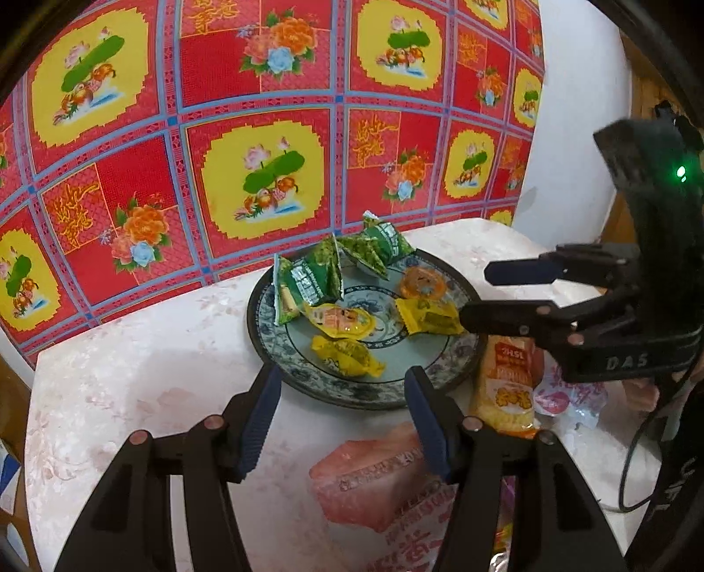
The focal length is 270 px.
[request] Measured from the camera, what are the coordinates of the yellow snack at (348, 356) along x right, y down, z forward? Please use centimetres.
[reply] (0.4, 3.2, 15.1)
